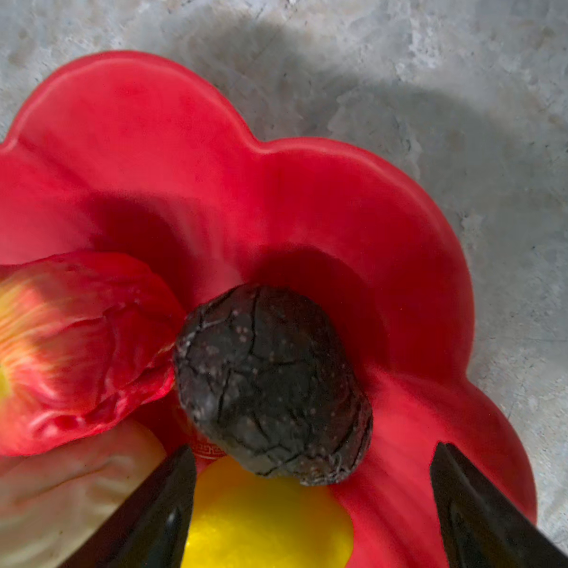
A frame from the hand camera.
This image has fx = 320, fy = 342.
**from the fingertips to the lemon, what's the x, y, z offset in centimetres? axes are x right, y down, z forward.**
(-1.4, 2.8, 1.6)

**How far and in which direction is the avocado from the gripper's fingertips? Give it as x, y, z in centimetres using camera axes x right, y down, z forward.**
(-1.2, -2.1, 0.2)

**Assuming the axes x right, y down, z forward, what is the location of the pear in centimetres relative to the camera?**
(-9.2, 6.6, 10.4)

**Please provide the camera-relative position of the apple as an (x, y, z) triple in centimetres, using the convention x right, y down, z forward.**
(-7.4, 1.8, 9.1)

